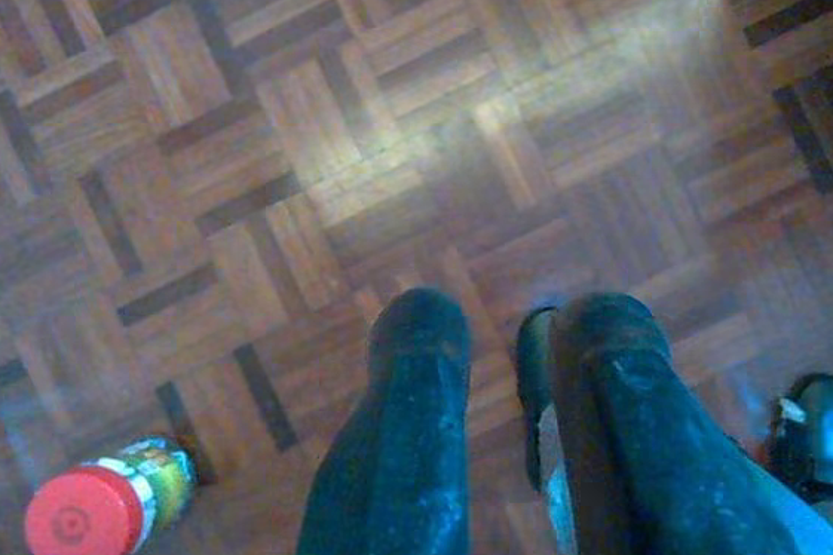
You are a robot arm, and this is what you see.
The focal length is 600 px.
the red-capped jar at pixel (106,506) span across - 4 inches.
